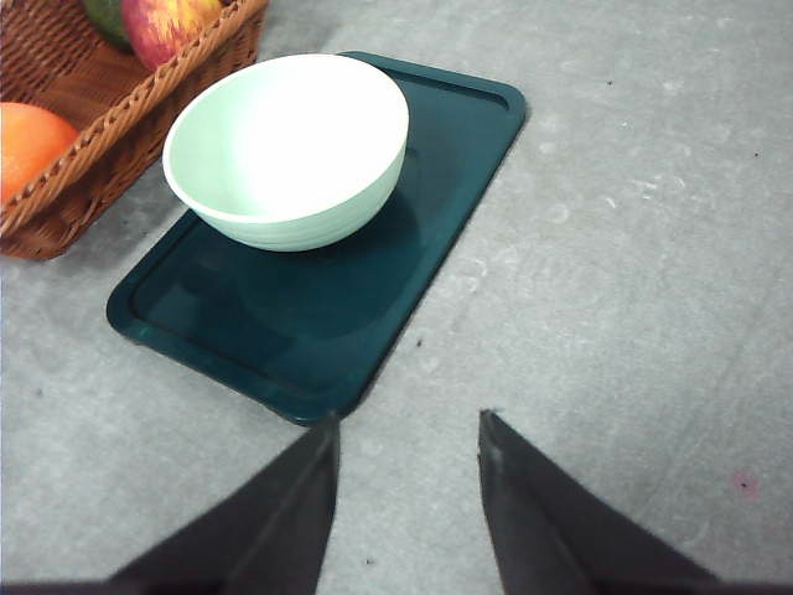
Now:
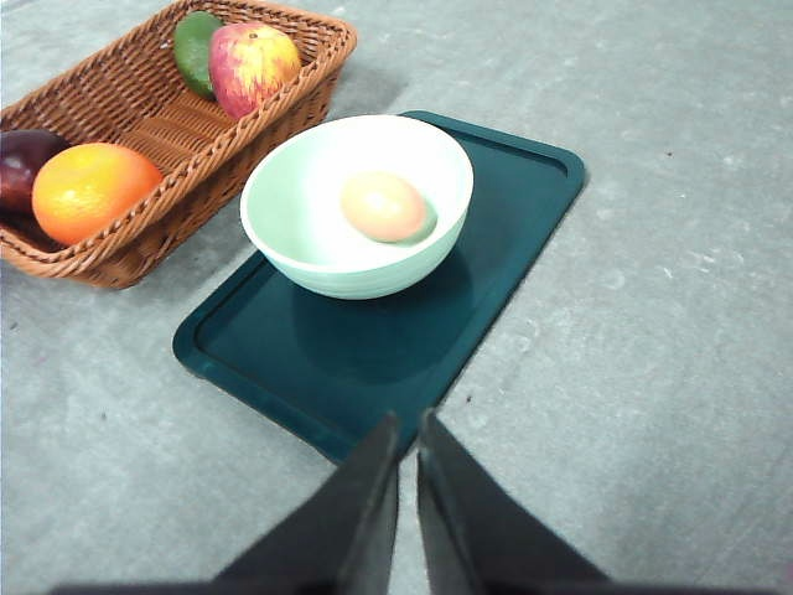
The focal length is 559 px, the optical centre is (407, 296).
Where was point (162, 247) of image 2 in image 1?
[88, 211]
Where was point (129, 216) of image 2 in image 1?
[43, 178]
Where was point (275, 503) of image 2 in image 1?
[227, 464]
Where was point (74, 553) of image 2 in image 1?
[21, 533]
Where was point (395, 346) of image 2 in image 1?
[342, 296]
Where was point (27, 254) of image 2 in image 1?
out of view
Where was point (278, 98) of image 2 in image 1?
[197, 43]
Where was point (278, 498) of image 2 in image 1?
[229, 459]
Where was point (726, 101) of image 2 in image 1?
[664, 25]
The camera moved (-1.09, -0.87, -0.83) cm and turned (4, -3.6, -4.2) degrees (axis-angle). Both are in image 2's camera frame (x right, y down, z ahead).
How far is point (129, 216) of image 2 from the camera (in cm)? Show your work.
Same point in image 1: (43, 178)
Lens distortion: small
Without the rotation = (43, 178) rotated by (-4, 3.6, 4.2) degrees = (103, 198)
Disparity in x = 103 - 129 = -26 px
Pixels from centre = 103 - 407 = -304 px
Depth = (focal length * move right - pixels from centre * move ahead) / disparity = (559 * (-1.09) - (-304) * (-0.83)) / (-26) = (-609.31 - 252.32) / (-26) = -861.63 / (-26) = 33.1 cm
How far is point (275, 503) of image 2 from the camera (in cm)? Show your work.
Same point in image 1: (227, 464)
Lens distortion: small
Without the rotation = (227, 464) rotated by (-4, 3.6, 4.2) degrees = (248, 491)
Disparity in x = 248 - 275 = -27 px
Pixels from centre = 248 - 407 = -159 px
Depth = (focal length * move right - pixels from centre * move ahead) / disparity = (559 * (-1.09) - (-159) * (-0.83)) / (-27) = (-609.31 - 131.97) / (-27) = -741.28 / (-27) = 27.5 cm
